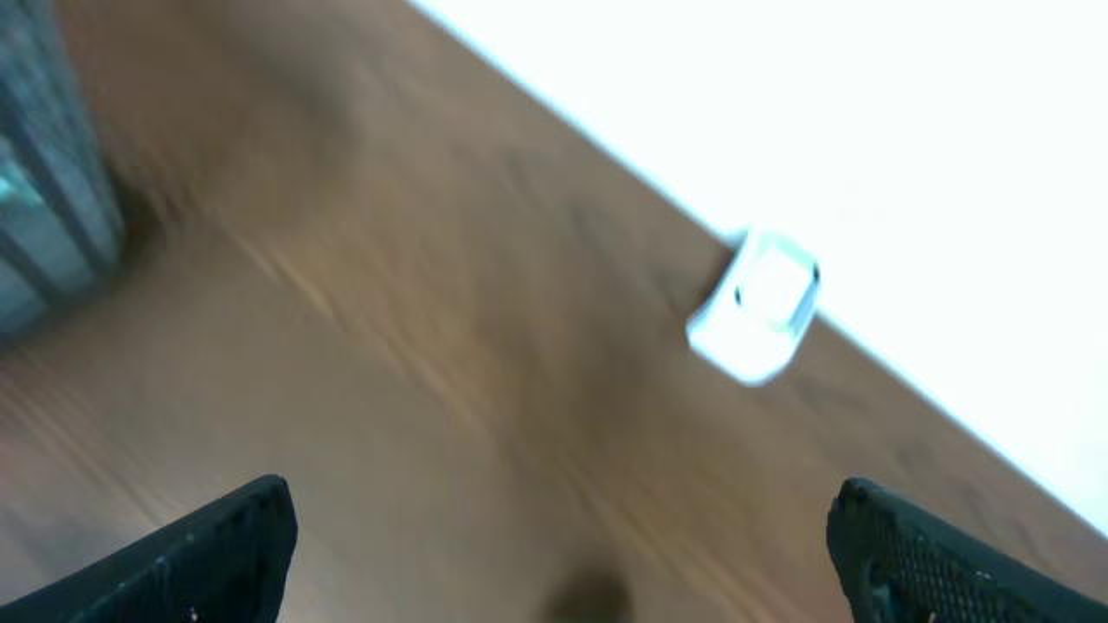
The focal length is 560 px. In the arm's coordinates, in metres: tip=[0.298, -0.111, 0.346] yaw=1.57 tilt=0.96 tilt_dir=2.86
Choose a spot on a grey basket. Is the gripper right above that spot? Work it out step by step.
Grey basket: pixel (59, 215)
Going straight down, the gripper lands at: (370, 562)
Gap right in the picture ≈ -0.202 m
Gap up in the picture ≈ 0.173 m
Picture right, in the arm's axes = (cos(yaw), sin(yaw)) = (cos(1.57), sin(1.57)) = (0.001, 1.000)
Picture up, in the arm's axes = (-sin(yaw), cos(yaw)) = (-1.000, 0.001)
Move = gap right * picture right + gap up * picture up = -0.202 * (0.001, 1.000) + 0.173 * (-1.000, 0.001) = (-0.173, -0.202) m
Target = tip + move = (0.298, -0.111) + (-0.173, -0.202) = (0.125, -0.313) m
Length of the move = sqrt((-0.173)^2 + (-0.202)^2) = 0.266 m
Lined up (within 0.02 m)? 0.266 >= 0.02, so no
